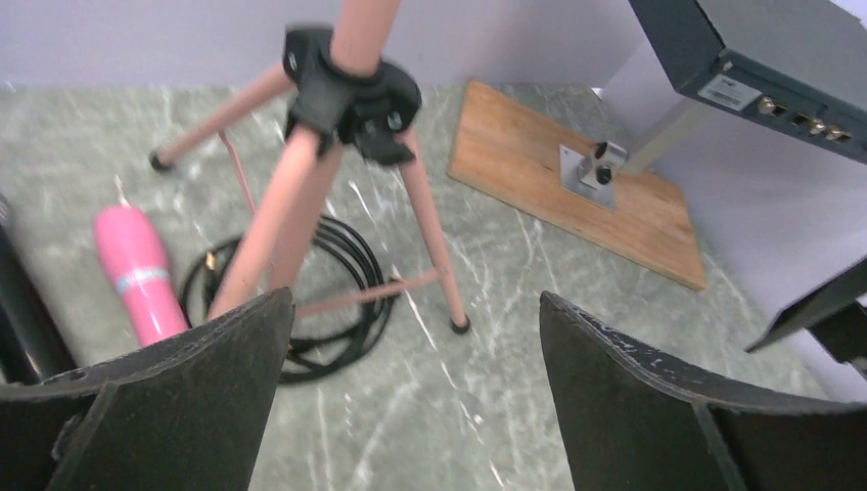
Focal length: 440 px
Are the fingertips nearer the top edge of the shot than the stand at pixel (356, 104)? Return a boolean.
false
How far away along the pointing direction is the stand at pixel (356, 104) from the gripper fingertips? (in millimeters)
71 mm
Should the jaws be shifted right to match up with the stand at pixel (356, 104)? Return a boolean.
false
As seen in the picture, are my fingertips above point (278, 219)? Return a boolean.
false
